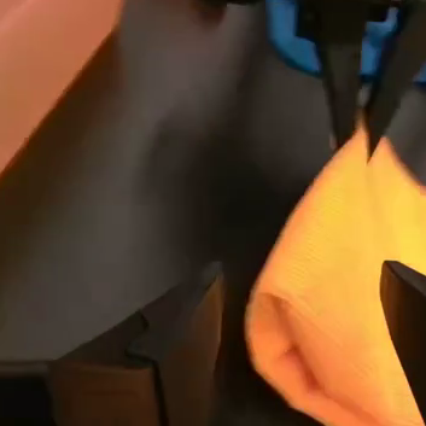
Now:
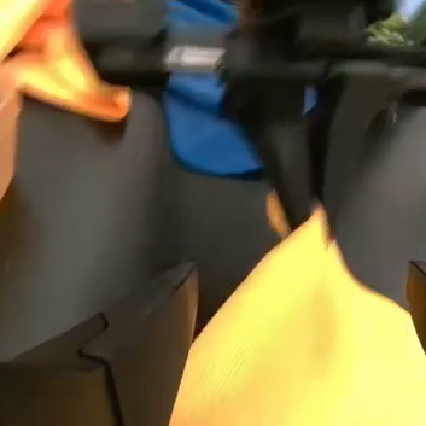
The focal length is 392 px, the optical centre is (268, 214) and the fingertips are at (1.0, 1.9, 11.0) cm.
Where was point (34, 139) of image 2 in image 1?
[139, 8]
